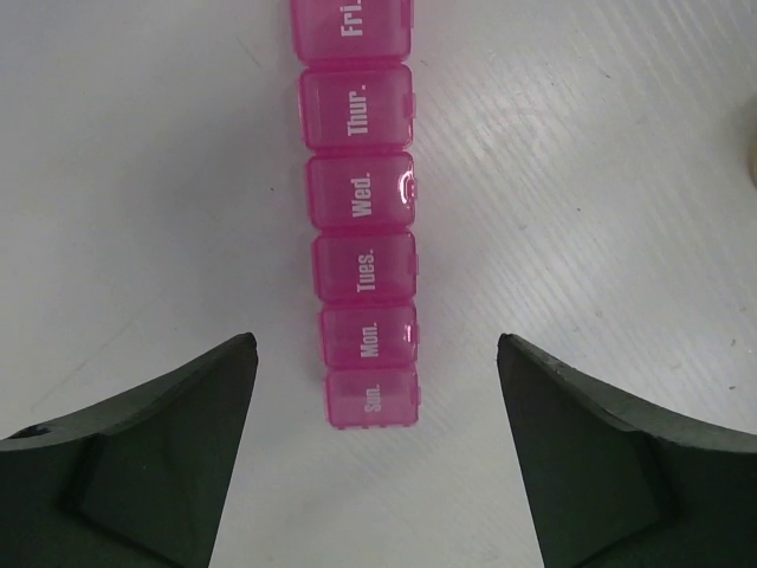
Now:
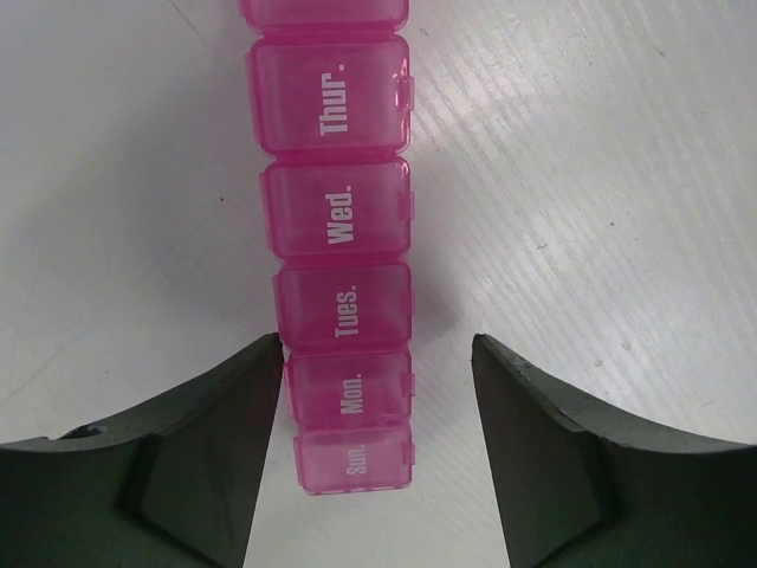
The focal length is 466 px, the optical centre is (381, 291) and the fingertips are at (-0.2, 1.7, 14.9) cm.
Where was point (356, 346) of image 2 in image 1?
[373, 299]
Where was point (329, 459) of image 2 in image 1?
[351, 398]
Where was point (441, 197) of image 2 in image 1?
[440, 186]
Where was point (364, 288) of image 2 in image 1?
[380, 252]
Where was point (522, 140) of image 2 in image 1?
[502, 143]
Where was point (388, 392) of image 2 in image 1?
[398, 339]
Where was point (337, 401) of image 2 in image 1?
[358, 346]
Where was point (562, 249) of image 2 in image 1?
[539, 229]
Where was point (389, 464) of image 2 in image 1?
[399, 403]
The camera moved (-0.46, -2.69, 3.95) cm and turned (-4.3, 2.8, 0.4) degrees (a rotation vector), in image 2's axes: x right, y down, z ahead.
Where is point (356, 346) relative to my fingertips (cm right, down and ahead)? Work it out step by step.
In image 1: (373, 299)
Lens distortion: small
Corrected for the turn = (373, 299) rotated by (4.3, -2.8, -0.4) degrees = (350, 264)
Parallax in y = 264 - 346 = -82 px
Pixels from centre = 264 - 291 = -27 px
Depth = (focal length · move down - pixels from centre · move ahead) / parallax = (466 · (-2.69) - (-27) · 3.95) / (-82) = (-1253.54 - (-106.65)) / (-82) = -1146.89 / (-82) = 14.0 cm
Right of the camera = (x - centre x) · depth / focal length = (356 - 381) · 14.0 / 466 = -0.8 cm
Down from the camera = (y - centre y) · depth / focal length = (346 - 291) · 14.0 / 466 = 1.7 cm
Offset = (right, down, depth) - fingertips = (-0.8, 1.7, 14.0) - (-0.2, 1.7, 14.9) = (-0.6, 0.0, -0.9) cm
Between the fingers? yes
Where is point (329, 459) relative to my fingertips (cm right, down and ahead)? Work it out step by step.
In image 1: (351, 398)
Lens distortion: small
Corrected for the turn = (351, 398) rotated by (4.3, -2.8, -0.4) degrees = (329, 362)
Parallax in y = 362 - 459 = -97 px
Pixels from centre = 362 - 291 = 71 px
Depth = (focal length · move down - pixels from centre · move ahead) / parallax = (466 · (-2.69) - 71 · 3.95) / (-97) = (-1253.54 - 280.45) / (-97) = -1533.99 / (-97) = 15.8 cm
Right of the camera = (x - centre x) · depth / focal length = (329 - 381) · 15.8 / 466 = -1.8 cm
Down from the camera = (y - centre y) · depth / focal length = (459 - 291) · 15.8 / 466 = 5.7 cm
Offset = (right, down, depth) - fingertips = (-1.8, 5.7, 15.8) - (-0.2, 1.7, 14.9) = (-1.6, 4.0, 0.9) cm
Between the fingers? no
